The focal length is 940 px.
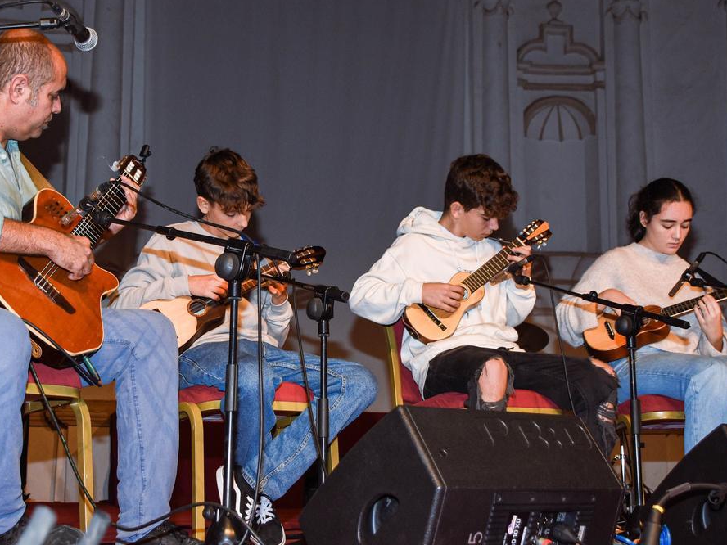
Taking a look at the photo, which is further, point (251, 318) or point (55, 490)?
point (55, 490)

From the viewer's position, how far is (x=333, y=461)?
3198mm

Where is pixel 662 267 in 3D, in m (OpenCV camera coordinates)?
(1.26, -0.02, 4.00)

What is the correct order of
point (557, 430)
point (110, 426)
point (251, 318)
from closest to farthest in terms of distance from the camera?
1. point (557, 430)
2. point (251, 318)
3. point (110, 426)

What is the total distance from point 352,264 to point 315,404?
208 centimetres

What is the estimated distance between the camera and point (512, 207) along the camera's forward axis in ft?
12.0

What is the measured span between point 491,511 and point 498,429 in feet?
0.74

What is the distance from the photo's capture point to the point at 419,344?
350 centimetres

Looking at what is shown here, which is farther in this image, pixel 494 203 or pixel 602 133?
pixel 602 133

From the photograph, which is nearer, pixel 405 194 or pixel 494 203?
pixel 494 203

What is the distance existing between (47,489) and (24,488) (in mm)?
432

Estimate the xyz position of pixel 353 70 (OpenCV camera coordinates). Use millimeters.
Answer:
(-59, -1166, 5452)

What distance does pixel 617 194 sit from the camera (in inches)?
228

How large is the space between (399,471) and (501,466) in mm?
225

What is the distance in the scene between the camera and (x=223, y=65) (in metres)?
5.23

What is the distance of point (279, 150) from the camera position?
17.2ft

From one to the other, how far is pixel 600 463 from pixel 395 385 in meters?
1.17

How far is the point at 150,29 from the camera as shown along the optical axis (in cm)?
514

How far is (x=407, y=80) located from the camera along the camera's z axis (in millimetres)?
5503

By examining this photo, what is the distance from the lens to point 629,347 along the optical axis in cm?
311

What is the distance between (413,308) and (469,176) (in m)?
0.57

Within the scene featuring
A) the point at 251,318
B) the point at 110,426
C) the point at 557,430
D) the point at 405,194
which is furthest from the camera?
the point at 405,194

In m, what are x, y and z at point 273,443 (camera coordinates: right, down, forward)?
(-0.30, 0.57, 3.14)
